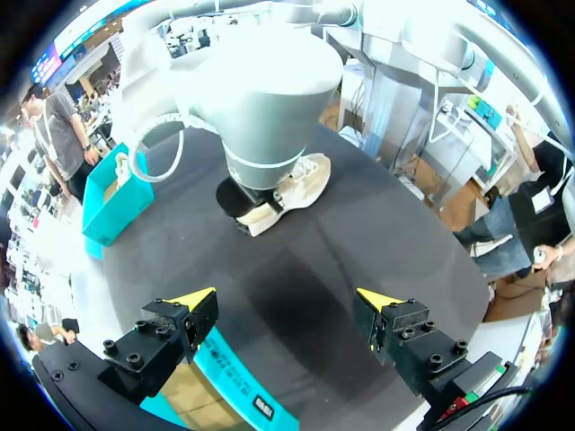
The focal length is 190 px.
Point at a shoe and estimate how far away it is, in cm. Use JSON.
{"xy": [302, 188], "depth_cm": 43.6}
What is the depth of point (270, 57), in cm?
8.7
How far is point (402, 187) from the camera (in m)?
0.49
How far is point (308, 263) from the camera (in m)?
0.42
